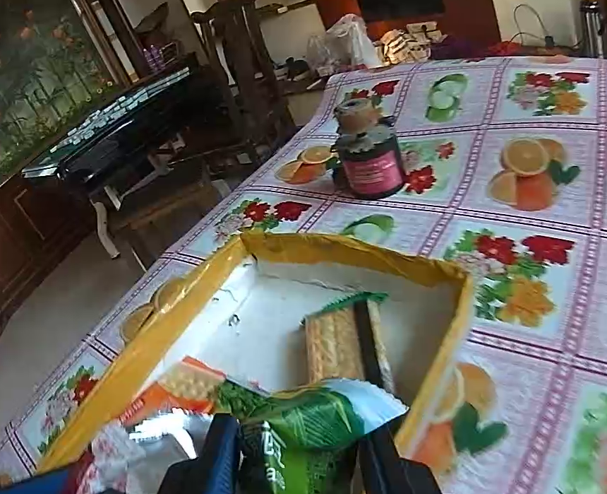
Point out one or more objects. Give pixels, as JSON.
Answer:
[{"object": "shiny green film packet", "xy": [304, 471]}]

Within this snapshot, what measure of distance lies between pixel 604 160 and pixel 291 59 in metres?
2.666

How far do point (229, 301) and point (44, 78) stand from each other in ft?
10.010

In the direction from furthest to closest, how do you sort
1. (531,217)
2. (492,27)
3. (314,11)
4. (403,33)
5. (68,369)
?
1. (314,11)
2. (403,33)
3. (492,27)
4. (68,369)
5. (531,217)

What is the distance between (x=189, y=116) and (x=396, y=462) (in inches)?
73.48

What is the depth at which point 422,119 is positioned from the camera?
0.466 m

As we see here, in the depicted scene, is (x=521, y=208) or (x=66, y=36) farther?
(x=66, y=36)

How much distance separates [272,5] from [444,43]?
1.131 metres

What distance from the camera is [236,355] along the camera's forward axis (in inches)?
11.65

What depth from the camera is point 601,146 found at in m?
0.308

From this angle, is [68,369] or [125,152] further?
[125,152]

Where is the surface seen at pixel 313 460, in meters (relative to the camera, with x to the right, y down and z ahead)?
(0.003, 0.055, 0.103)

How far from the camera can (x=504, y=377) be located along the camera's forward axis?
213 mm

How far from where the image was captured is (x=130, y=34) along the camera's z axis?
290.6 cm

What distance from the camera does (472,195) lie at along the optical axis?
35.3 cm

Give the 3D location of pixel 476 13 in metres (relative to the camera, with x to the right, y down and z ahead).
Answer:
(0.899, -1.269, 1.941)

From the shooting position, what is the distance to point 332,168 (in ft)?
1.560

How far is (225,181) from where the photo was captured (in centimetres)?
212.7
